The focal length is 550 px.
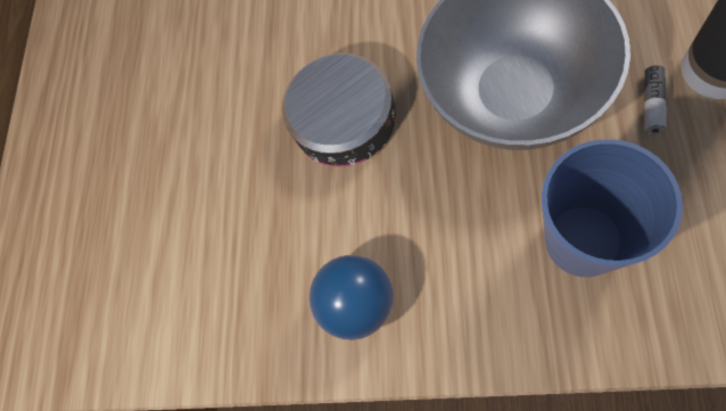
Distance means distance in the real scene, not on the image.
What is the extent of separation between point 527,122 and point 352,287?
187mm

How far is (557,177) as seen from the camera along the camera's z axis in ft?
1.07

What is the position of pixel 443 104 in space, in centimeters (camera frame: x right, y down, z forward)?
(6.0, -7.5, 40.8)

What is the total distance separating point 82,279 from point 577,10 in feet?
1.42

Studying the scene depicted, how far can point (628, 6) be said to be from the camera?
43.5 cm

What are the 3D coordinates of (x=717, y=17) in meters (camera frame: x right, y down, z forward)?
(0.230, -0.122, 0.346)

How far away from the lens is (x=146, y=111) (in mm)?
491

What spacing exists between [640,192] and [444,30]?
18.9 centimetres

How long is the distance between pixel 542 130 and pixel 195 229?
0.913 ft

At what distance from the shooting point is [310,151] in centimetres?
42.1

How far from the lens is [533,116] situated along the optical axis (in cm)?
41.5

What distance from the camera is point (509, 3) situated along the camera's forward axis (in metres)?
0.43

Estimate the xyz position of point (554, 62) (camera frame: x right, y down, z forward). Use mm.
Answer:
(150, -112, 425)

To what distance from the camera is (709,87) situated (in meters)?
0.39

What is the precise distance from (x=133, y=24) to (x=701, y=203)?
19.75 inches

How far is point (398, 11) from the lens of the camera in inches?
18.70

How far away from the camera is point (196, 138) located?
472 mm
